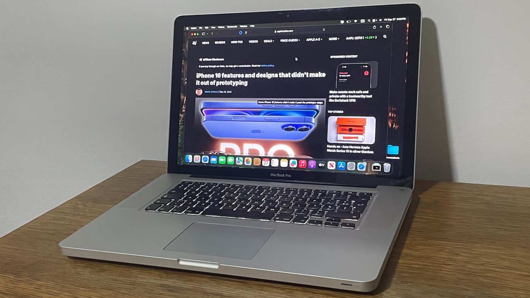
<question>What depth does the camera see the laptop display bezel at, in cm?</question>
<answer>about 103.0 centimeters</answer>
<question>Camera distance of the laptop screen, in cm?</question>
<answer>about 103.9 centimeters</answer>
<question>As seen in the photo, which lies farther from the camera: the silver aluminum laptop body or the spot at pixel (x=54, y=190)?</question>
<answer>the spot at pixel (x=54, y=190)</answer>
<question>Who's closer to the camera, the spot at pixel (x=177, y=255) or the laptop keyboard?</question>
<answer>the spot at pixel (x=177, y=255)</answer>
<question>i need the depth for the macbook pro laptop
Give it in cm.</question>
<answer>about 104.4 centimeters</answer>
